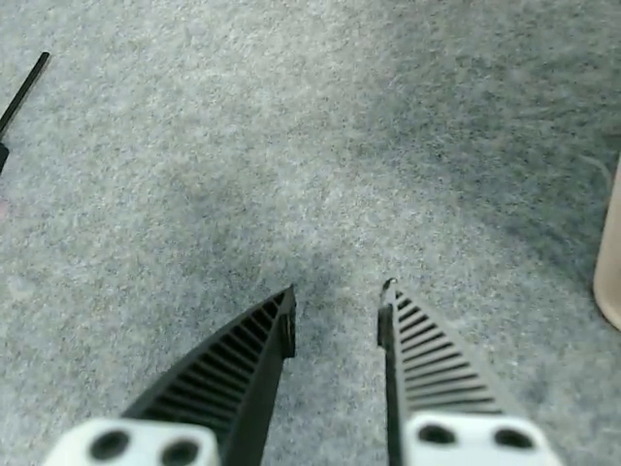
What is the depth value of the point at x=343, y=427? 16.5 centimetres
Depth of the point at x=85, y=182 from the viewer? 26.6 centimetres
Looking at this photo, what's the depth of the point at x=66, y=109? 30.0 centimetres
